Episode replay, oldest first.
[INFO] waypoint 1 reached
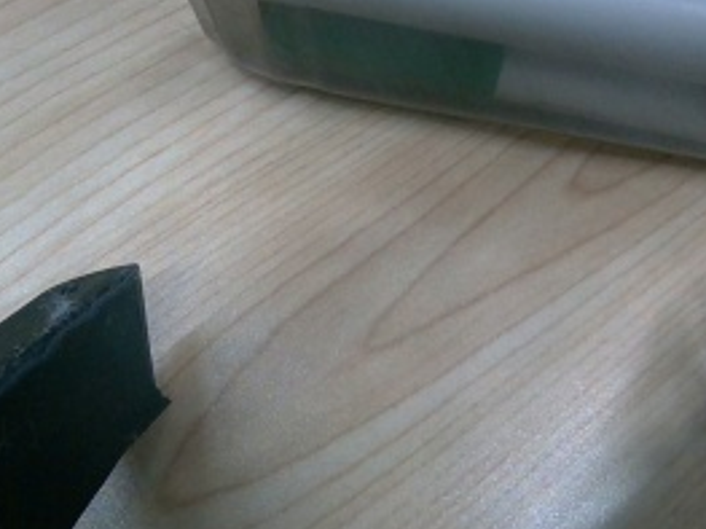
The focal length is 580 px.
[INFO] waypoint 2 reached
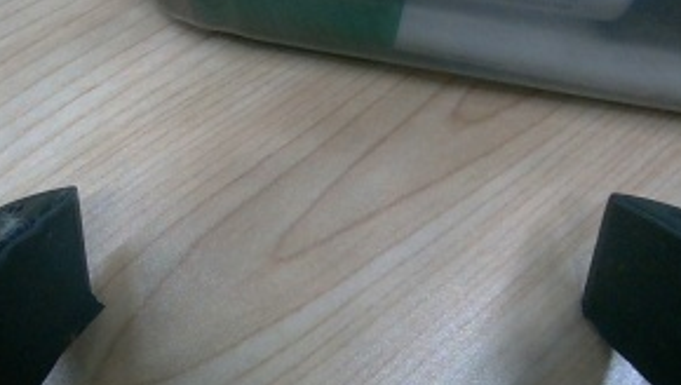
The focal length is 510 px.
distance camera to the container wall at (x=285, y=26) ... 11.1 centimetres
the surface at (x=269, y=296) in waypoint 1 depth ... 10.7 centimetres
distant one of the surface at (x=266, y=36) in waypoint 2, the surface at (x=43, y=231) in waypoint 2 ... the surface at (x=266, y=36) in waypoint 2
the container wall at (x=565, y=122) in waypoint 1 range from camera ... 11.0 centimetres
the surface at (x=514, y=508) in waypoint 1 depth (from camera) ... 9.1 centimetres
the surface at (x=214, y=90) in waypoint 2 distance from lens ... 11.7 centimetres
